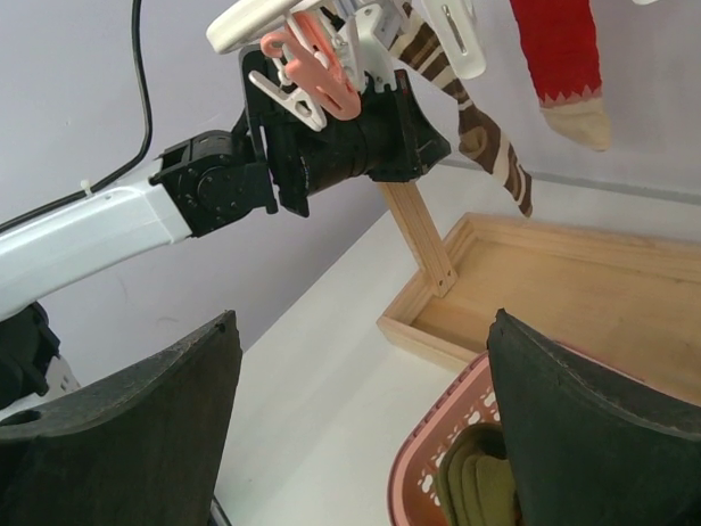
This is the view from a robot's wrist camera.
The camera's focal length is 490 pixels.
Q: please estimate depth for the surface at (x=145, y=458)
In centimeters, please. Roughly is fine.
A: 8cm
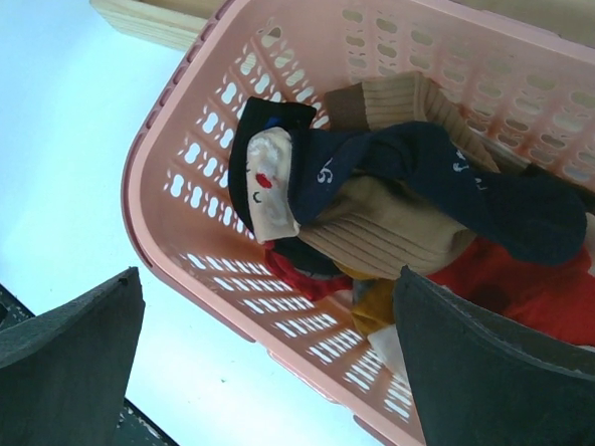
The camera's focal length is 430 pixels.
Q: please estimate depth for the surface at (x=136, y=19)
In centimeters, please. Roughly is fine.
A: 43cm
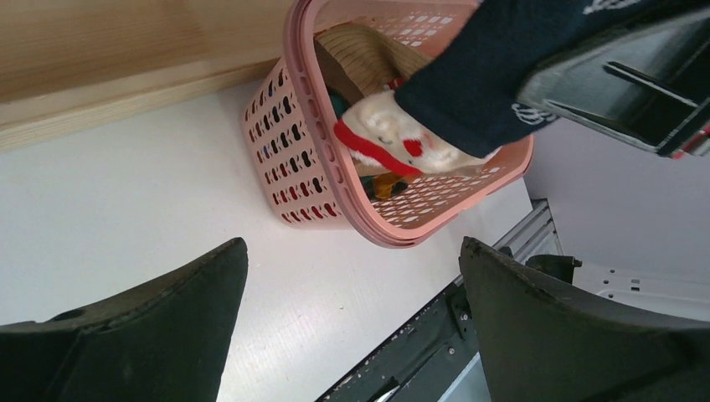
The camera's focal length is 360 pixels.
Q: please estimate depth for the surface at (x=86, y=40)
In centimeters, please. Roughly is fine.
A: 30cm
